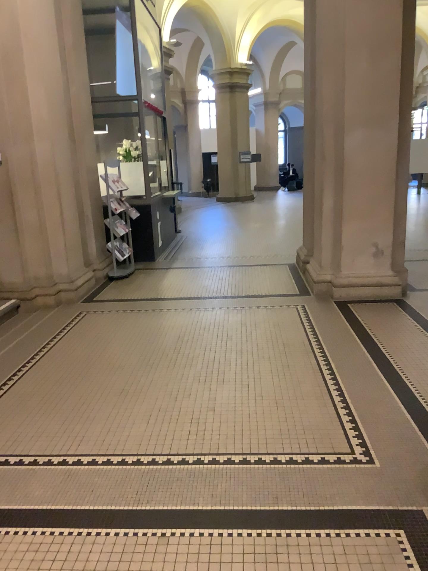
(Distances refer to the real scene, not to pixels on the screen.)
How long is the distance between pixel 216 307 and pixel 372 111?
2.51 meters

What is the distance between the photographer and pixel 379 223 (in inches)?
193

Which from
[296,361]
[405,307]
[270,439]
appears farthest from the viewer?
[405,307]

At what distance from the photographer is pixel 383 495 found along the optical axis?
2.13 meters

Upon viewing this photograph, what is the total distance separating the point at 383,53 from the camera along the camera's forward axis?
4539mm

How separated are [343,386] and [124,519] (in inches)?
66.7

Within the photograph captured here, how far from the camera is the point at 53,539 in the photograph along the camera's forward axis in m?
1.97

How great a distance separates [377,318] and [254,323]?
1140 millimetres

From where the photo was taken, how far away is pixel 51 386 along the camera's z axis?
11.0 feet

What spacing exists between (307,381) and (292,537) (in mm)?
1422

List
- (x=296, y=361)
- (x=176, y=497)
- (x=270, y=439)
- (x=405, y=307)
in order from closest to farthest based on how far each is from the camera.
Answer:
(x=176, y=497)
(x=270, y=439)
(x=296, y=361)
(x=405, y=307)

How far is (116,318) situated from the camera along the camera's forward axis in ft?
15.4

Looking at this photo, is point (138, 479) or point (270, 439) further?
point (270, 439)

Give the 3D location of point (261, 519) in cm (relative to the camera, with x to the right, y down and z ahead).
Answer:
(20, 103, 203)

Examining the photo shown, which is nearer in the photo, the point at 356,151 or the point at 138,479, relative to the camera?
the point at 138,479

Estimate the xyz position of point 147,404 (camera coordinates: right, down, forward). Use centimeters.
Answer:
(-42, 80, 305)

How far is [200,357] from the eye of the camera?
3740 mm

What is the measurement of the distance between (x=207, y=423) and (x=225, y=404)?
0.84ft

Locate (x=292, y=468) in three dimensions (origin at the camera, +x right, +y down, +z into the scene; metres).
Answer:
(0.39, 0.94, 2.36)

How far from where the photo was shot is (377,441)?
100.0 inches

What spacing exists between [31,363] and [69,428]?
116 cm

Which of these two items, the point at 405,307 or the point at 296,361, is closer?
the point at 296,361

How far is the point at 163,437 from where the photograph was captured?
8.77ft
